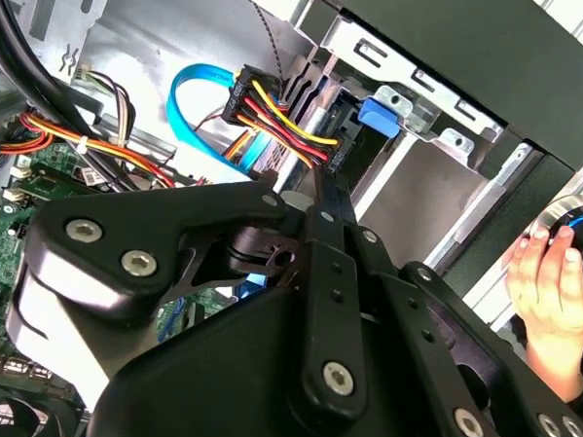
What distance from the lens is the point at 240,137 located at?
0.24 metres

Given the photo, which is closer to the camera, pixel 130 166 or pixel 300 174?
pixel 300 174

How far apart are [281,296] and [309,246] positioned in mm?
16

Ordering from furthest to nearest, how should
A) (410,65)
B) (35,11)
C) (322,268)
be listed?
1. (35,11)
2. (410,65)
3. (322,268)

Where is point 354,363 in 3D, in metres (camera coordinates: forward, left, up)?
(0.069, -0.011, -0.026)

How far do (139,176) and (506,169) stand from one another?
0.25 m

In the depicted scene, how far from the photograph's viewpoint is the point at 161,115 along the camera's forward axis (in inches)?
11.68

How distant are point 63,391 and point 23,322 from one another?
34.0 cm

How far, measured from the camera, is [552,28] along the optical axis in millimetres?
131

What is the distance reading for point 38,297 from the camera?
2.76 inches

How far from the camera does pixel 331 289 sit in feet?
0.28

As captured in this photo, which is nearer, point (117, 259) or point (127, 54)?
point (117, 259)

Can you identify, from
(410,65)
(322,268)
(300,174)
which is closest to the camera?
(322,268)

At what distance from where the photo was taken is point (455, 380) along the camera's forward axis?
0.245ft

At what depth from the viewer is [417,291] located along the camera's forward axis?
0.329 feet

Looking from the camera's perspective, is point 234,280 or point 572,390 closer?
point 234,280

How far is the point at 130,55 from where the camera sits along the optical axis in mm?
274

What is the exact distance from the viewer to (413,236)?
0.760ft

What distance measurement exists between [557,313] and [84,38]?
1.472ft

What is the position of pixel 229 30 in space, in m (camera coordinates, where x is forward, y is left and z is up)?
(0.273, 0.044, 0.134)

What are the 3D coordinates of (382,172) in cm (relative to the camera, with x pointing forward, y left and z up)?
(17.1, -4.0, 2.0)

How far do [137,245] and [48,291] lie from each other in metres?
0.02

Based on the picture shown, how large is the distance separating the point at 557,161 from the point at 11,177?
0.35 meters
